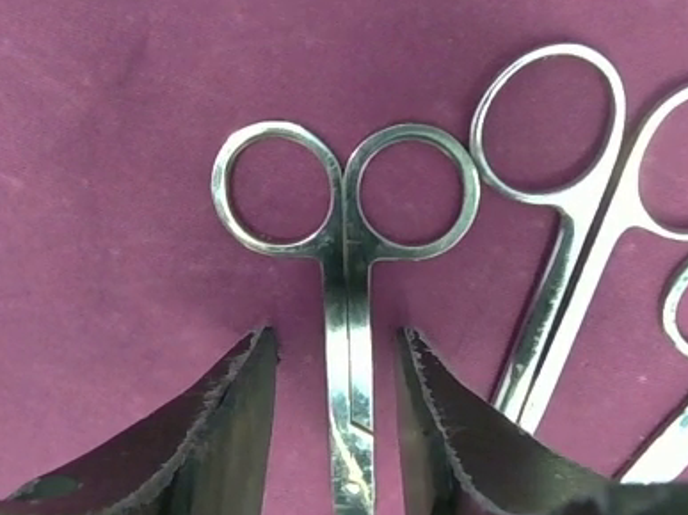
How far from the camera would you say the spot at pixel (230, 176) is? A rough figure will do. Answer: Depth: 14 cm.
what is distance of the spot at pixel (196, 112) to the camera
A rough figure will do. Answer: I'd estimate 14 cm.
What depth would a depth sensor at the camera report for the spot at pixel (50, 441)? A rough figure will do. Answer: 18 cm.
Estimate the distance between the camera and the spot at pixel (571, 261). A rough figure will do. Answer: Roughly 14 cm from the viewpoint.
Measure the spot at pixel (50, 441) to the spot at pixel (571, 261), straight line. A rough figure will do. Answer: 13 cm
